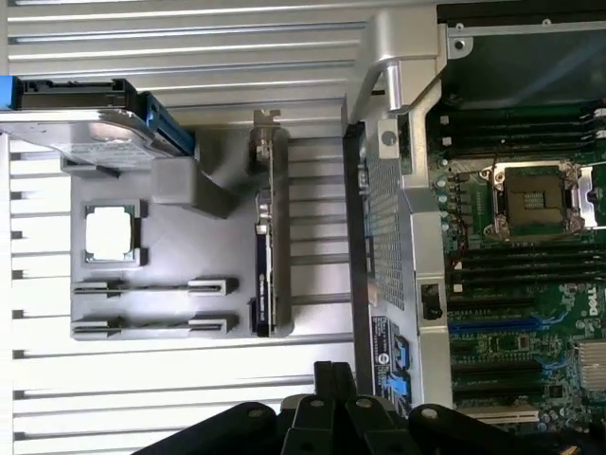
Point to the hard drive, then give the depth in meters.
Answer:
[84,129], 0.243 meters

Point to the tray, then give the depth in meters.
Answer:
[180, 245], 0.367 meters

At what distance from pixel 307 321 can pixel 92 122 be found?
25.3 centimetres

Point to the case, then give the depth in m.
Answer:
(418, 236), 0.206 m

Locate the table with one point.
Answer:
[189,38]

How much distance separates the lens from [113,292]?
349mm

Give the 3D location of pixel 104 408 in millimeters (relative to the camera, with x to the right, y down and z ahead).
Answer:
(-198, 176, 369)

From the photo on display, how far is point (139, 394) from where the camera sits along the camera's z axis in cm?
37.0

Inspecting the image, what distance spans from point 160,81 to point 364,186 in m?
0.240

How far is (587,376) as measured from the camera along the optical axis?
0.346 m

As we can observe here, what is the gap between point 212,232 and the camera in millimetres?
368

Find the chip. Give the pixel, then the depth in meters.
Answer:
[111, 231], 0.355 meters

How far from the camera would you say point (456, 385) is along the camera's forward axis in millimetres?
351

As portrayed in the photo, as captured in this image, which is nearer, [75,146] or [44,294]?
[75,146]

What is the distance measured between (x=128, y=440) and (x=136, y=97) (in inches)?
12.94

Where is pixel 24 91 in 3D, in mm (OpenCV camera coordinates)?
(-169, -85, 224)

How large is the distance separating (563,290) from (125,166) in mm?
433

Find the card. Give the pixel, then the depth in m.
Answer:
[267, 245], 0.295 m

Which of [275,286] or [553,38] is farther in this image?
[275,286]

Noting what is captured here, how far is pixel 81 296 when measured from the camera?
1.182 feet

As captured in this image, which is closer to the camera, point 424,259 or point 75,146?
point 424,259

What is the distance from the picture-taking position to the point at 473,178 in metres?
0.361

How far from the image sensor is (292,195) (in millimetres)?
382
